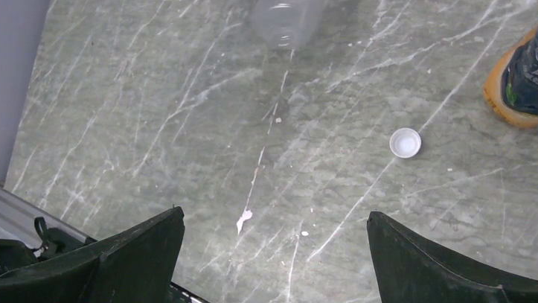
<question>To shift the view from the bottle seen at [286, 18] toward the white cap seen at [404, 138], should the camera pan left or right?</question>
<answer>Right</answer>
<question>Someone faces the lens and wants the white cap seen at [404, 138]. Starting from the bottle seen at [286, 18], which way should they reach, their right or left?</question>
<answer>Left</answer>
